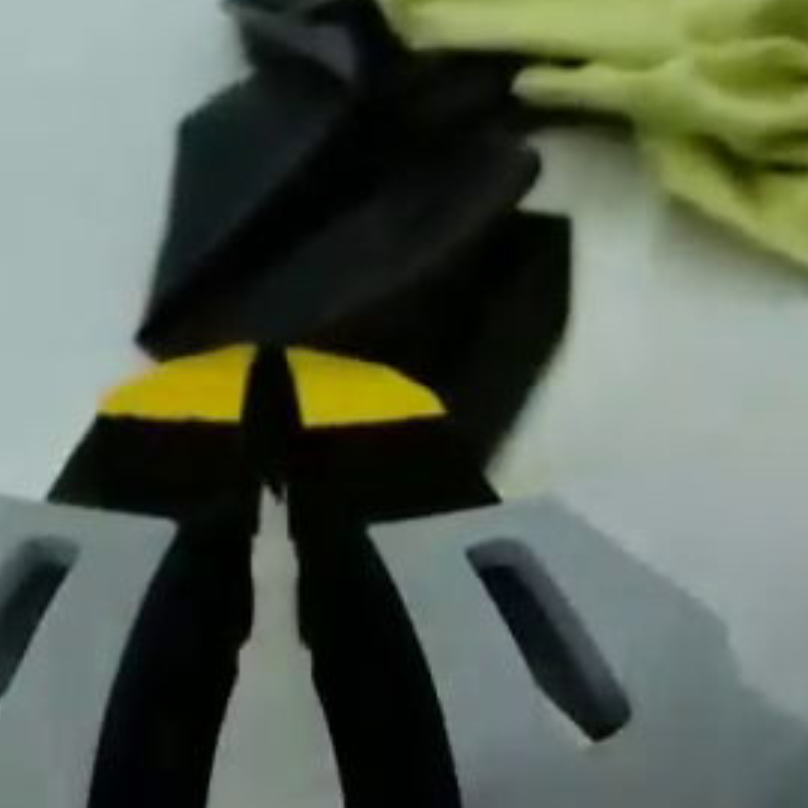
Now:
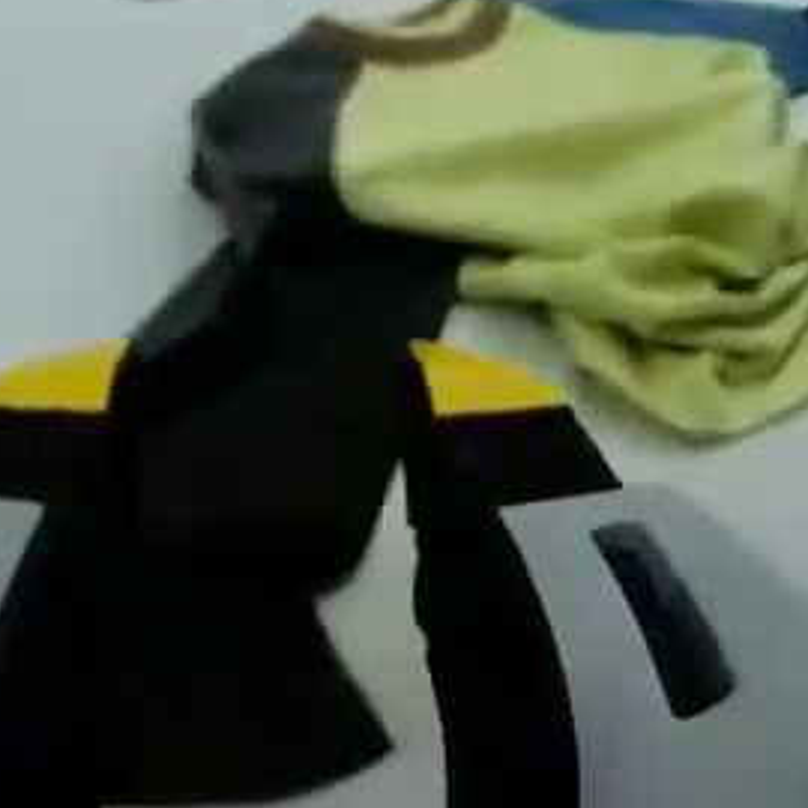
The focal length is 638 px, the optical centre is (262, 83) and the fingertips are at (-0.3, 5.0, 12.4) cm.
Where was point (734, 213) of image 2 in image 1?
out of view
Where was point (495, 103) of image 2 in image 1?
out of view
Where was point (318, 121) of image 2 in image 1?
out of view
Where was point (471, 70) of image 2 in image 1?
out of view
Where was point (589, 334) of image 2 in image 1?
[681, 156]
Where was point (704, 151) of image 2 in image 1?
out of view
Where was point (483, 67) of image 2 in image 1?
out of view
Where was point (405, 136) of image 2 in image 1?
out of view
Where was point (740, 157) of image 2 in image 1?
out of view
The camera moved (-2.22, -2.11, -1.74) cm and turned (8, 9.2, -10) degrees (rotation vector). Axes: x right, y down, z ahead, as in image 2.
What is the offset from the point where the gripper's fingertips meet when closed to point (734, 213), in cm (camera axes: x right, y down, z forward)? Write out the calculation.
In image 1: out of view, so can't triangulate
Depth ≈ 16.9 cm
Right of the camera ≈ 16.0 cm
Down from the camera ≈ 4.4 cm
From the fingertips = (right, down, depth) - fingertips = (16.0, 4.4, 16.9) - (-0.3, 5.0, 12.4) = (16.3, -0.6, 4.5) cm
Between the fingers? no
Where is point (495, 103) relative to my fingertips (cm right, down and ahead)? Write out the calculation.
In image 1: out of view, so can't triangulate
Depth ≈ 29.1 cm
Right of the camera ≈ 11.1 cm
Down from the camera ≈ 0.9 cm
From the fingertips = (right, down, depth) - fingertips = (11.1, 0.9, 29.1) - (-0.3, 5.0, 12.4) = (11.4, -4.1, 16.7) cm
Between the fingers? no
